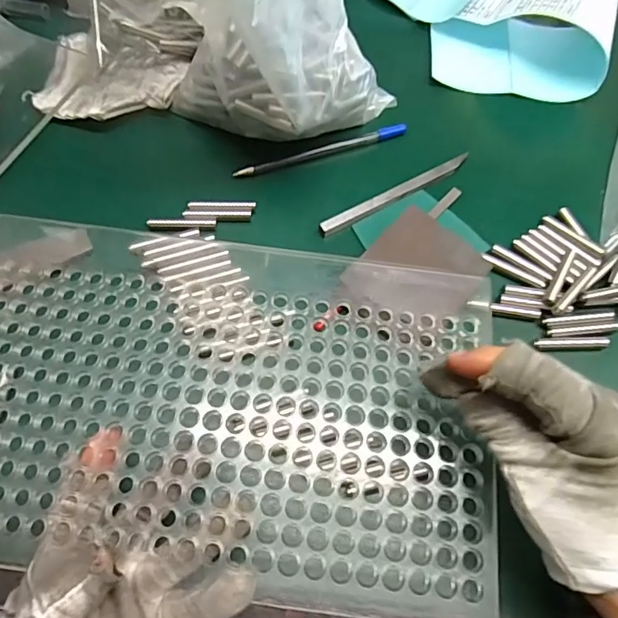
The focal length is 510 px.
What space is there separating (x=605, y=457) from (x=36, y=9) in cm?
55.9

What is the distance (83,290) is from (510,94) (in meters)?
0.382

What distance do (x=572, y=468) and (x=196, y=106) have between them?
34.5 cm

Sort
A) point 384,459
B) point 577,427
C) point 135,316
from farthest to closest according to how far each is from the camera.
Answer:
point 384,459 → point 135,316 → point 577,427

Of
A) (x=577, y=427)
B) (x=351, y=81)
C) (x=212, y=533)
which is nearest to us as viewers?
(x=577, y=427)

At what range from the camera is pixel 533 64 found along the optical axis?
0.446m

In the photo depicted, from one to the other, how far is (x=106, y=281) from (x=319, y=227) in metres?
0.150

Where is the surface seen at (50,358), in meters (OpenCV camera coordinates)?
(-0.139, 0.027, 0.277)

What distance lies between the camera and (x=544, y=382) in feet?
0.665

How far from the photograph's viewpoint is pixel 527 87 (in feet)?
1.454

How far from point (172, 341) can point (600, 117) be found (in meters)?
0.390

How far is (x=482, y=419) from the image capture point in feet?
0.756

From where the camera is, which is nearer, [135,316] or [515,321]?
[135,316]

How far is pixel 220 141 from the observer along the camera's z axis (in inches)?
16.11

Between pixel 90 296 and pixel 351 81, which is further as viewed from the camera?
pixel 351 81

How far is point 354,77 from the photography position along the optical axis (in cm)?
36.9

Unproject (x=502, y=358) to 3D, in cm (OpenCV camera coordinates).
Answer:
(7.9, 2.0, 21.2)

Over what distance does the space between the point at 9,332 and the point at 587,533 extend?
29.6 cm

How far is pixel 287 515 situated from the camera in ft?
0.995

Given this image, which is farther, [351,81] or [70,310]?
[351,81]

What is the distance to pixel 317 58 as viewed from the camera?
32.9 centimetres

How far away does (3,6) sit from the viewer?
17.99 inches

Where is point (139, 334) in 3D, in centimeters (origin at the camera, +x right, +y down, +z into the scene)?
(-9.3, 1.4, 28.4)
